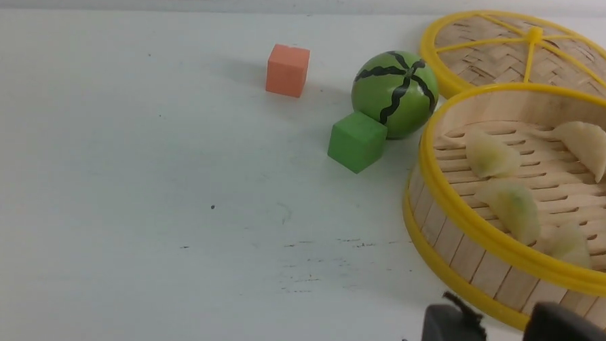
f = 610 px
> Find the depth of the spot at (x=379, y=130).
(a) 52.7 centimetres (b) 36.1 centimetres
(a)
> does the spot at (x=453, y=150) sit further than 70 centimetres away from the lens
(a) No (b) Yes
(a)
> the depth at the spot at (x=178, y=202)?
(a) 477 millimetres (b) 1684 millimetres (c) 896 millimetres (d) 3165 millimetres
(a)
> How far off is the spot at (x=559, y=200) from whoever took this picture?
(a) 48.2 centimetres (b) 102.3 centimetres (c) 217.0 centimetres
(a)
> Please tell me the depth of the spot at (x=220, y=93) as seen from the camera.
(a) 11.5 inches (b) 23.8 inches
(b)
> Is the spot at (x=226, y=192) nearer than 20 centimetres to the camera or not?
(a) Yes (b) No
(b)
